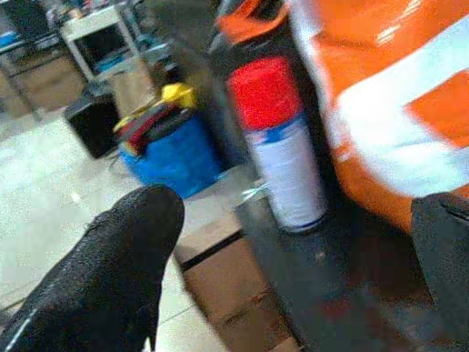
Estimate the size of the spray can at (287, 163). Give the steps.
Actual span ≈ 18.9 cm
Edge pixels: (254, 61), (308, 228)
Apparent span = sqrt((308 - 254)^2 + (228 - 61)^2) = 176 px
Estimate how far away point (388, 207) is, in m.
0.336
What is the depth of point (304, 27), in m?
0.276
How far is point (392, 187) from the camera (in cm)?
31.2
